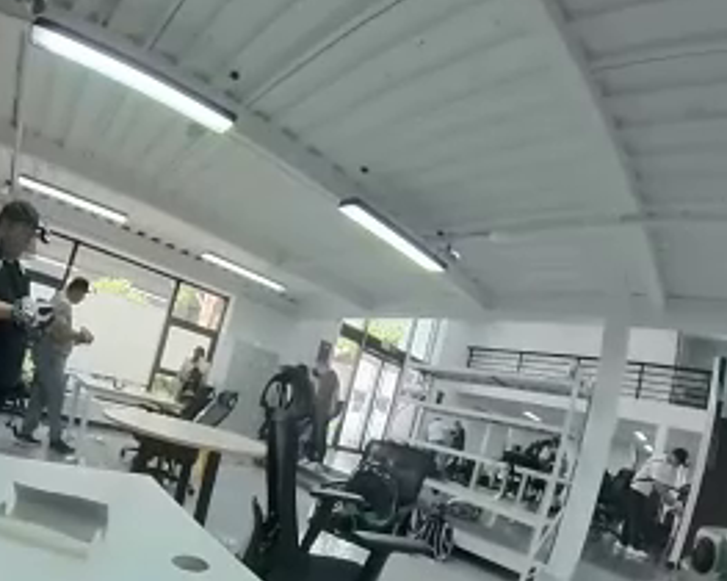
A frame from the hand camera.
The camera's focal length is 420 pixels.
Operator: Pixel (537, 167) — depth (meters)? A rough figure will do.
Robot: 2.79 m.
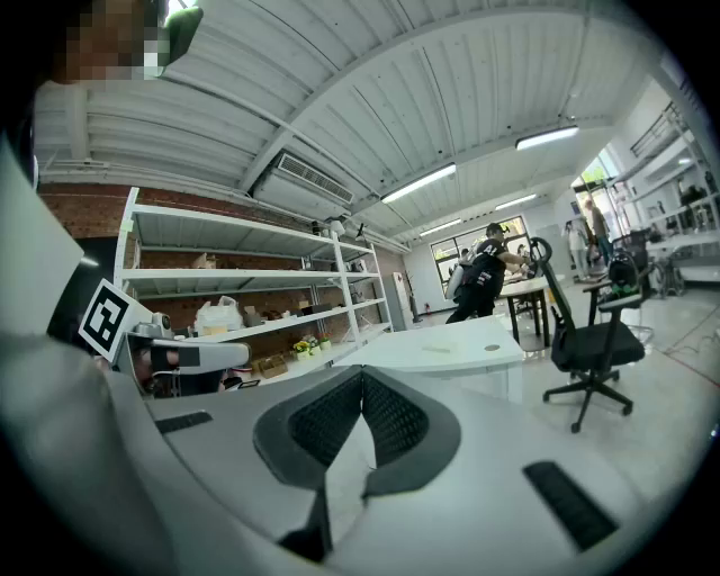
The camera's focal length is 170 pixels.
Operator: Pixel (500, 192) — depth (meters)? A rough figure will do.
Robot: 3.16 m.
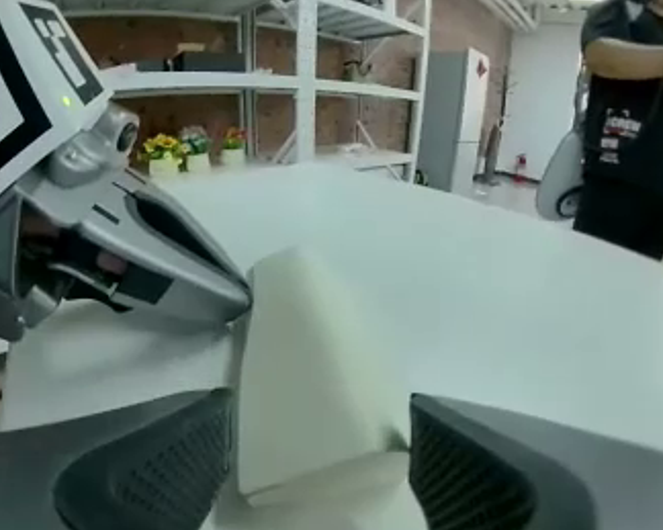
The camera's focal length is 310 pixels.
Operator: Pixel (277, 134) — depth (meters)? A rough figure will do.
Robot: 2.00 m.
